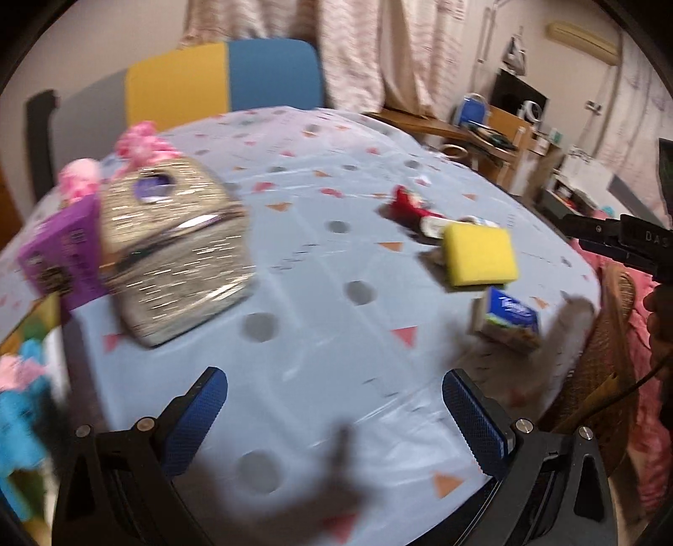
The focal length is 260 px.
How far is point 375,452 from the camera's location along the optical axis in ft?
0.498

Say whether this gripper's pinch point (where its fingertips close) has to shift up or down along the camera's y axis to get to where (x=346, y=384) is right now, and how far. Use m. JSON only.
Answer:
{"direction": "down", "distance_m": 0.034}

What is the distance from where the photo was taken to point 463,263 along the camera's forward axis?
250mm

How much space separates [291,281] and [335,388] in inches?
4.57

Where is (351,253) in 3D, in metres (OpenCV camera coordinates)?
(0.020, -0.045, 0.291)

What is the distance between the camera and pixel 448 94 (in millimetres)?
1094

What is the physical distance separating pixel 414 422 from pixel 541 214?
2633 millimetres

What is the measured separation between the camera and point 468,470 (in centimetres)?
14.0

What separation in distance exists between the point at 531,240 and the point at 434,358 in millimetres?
370

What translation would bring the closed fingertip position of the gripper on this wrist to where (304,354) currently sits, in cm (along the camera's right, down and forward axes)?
(-2.3, 1.3, 6.9)

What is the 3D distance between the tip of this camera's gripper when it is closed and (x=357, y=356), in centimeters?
7.6

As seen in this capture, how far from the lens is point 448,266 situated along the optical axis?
0.265 m

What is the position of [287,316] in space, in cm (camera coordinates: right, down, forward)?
(-4.1, 2.1, 22.2)

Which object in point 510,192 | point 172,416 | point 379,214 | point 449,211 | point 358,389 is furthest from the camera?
point 510,192

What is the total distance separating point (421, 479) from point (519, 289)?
0.893ft

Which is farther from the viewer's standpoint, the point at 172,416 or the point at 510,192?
the point at 510,192

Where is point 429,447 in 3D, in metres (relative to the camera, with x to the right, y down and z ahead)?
(0.069, 0.112, 0.154)

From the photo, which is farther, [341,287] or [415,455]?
[341,287]

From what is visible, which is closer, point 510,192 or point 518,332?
point 518,332

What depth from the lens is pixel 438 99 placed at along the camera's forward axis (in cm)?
106.4

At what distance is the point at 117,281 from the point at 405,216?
1.107ft

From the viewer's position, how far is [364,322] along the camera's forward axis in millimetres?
227

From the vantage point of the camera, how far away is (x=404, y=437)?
0.160m

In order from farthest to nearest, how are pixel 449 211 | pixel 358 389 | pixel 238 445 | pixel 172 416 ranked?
pixel 449 211, pixel 358 389, pixel 238 445, pixel 172 416

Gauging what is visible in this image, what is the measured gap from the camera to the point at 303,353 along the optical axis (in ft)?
0.655

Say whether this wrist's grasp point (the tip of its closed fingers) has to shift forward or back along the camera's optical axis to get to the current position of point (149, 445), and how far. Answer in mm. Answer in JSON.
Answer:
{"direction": "back", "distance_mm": 80}

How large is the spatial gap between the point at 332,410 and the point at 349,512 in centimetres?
7.6
